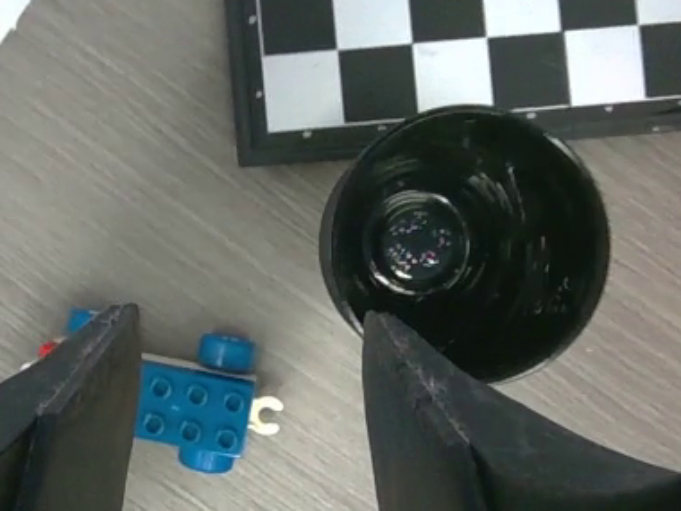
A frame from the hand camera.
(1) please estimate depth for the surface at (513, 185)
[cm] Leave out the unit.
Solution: 29
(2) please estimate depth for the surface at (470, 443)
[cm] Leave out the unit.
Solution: 9
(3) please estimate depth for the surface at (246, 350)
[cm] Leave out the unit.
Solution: 36
